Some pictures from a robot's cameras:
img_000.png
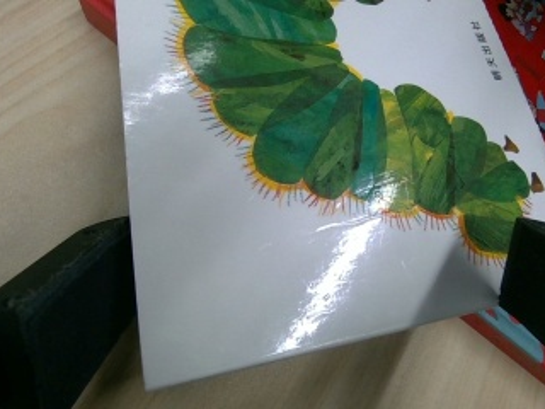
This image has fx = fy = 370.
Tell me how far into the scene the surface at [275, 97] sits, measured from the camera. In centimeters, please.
~9.7 centimetres
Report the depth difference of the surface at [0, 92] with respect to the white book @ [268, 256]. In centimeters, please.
~2.1 centimetres
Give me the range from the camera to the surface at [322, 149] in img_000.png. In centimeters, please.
~9.5 centimetres
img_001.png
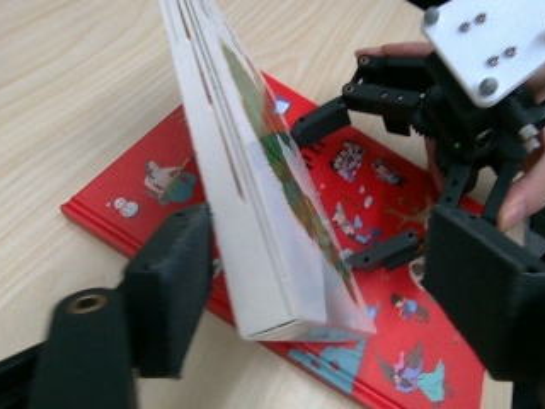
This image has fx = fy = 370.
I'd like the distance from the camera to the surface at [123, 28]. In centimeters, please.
~29.4 centimetres
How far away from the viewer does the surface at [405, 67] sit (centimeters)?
~21.8 centimetres
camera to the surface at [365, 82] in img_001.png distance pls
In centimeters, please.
~24.0 centimetres
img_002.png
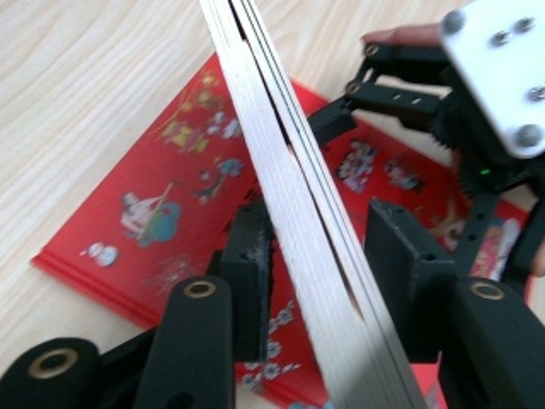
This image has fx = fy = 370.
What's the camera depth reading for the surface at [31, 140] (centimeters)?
~21.3 centimetres
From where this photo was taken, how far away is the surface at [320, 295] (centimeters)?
~7.7 centimetres
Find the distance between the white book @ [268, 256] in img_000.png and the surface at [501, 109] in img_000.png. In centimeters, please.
~9.3 centimetres
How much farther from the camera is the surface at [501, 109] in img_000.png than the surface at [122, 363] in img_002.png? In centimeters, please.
5.4 centimetres
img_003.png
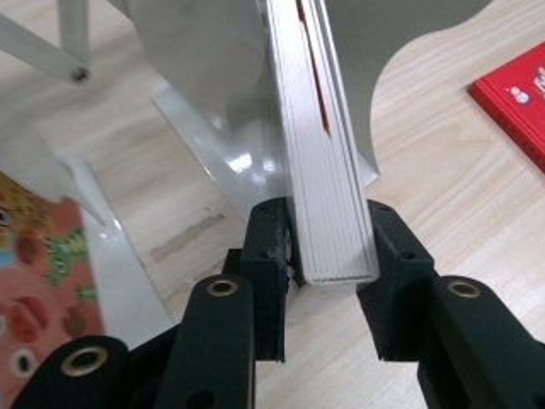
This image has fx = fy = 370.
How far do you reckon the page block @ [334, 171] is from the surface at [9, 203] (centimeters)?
~14.2 centimetres
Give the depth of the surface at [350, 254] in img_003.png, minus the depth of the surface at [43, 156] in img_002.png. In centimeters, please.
-12.6 centimetres
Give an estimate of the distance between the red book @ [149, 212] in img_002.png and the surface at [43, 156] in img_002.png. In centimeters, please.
~7.2 centimetres
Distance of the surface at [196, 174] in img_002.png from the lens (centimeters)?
~20.8 centimetres
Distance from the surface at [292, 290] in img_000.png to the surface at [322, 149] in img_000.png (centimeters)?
~3.7 centimetres
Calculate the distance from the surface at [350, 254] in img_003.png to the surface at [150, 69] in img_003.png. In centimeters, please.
~22.0 centimetres
